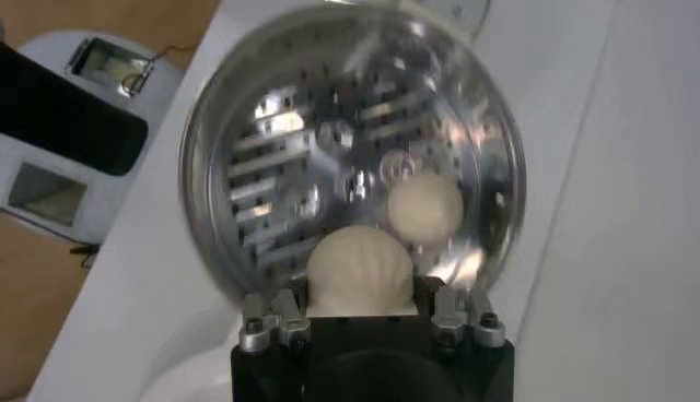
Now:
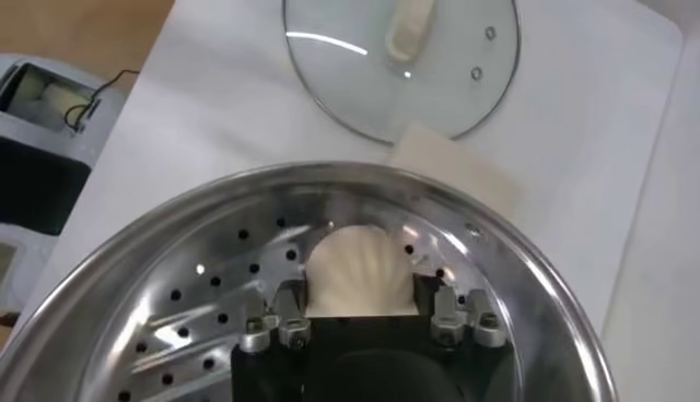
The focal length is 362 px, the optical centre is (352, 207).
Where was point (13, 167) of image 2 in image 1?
[91, 115]
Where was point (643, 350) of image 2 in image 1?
[588, 220]
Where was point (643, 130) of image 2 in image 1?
[588, 59]
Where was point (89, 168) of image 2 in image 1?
[146, 123]
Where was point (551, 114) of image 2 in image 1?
[515, 45]
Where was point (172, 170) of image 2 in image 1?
hidden
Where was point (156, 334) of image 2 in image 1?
[256, 126]
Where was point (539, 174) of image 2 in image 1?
[506, 88]
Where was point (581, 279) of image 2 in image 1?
[539, 165]
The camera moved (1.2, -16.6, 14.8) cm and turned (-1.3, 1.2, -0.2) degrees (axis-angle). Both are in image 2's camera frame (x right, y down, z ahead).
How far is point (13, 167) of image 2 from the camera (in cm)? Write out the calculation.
Match in image 1: (91, 115)
Lens distortion: small
With the camera's turn undone = (91, 115) rotated by (1.3, -1.2, 0.2) degrees = (78, 104)
Disparity in x = 78 - 13 = 65 px
Pixels from centre = 78 - 352 = -274 px
Depth = (focal length * move right - pixels from centre * move ahead) / disparity = (362 * 1.2 - (-274) * 14.8) / 65 = (434.4 - (-4055.2)) / 65 = 4489.6 / 65 = 69.1 cm
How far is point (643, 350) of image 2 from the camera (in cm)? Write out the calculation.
Match in image 1: (588, 220)
Lens distortion: small
With the camera's turn undone = (588, 220) rotated by (1.3, -1.2, 0.2) degrees = (577, 212)
Disparity in y = 212 - 350 = -138 px
Pixels from centre = 212 - 207 = 5 px
Depth = (focal length * move down - pixels from centre * move ahead) / disparity = (362 * (-16.6) - 5 * 14.8) / (-138) = (-6009.2 - 74) / (-138) = -6083.2 / (-138) = 44.1 cm
